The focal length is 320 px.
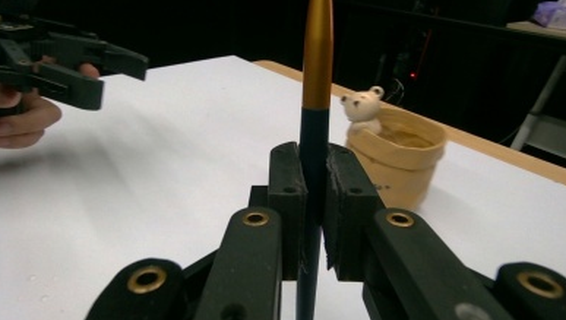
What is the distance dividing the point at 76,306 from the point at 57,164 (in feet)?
0.592

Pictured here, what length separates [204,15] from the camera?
130.2cm

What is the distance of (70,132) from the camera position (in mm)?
372

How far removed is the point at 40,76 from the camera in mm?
213

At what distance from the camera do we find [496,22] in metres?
1.414

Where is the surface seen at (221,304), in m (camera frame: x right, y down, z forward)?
(-0.009, 0.021, 0.047)

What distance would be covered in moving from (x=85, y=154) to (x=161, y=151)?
0.078m

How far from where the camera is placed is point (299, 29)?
154.1cm

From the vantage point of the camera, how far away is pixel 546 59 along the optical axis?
4.475 feet

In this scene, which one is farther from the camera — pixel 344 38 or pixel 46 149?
pixel 344 38

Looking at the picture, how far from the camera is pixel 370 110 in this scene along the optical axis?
245 mm

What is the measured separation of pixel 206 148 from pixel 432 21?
39.42 inches

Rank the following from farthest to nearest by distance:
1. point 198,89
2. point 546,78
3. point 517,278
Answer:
point 546,78
point 198,89
point 517,278

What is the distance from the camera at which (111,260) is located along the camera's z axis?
22.4 centimetres

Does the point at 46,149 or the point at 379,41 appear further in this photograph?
the point at 379,41

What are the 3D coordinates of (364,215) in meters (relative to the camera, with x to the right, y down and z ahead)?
(0.019, 0.013, 0.074)

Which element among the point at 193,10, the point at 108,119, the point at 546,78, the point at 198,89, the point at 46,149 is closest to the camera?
the point at 46,149

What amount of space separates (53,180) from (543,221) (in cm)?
45.5

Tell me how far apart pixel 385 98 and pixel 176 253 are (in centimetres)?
194.5

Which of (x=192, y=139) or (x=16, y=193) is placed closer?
(x=16, y=193)

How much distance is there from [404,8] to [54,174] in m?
1.893

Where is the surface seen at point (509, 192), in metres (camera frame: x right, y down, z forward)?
(0.233, 0.033, 0.326)

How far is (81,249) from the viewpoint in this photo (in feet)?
0.756
